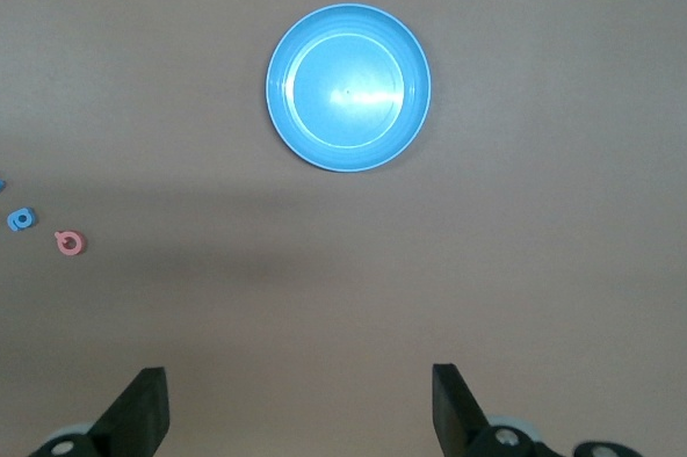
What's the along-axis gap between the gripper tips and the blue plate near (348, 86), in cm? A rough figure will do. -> 41
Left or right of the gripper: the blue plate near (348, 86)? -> right
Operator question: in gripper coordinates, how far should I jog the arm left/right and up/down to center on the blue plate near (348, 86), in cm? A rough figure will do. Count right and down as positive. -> (4, -16)
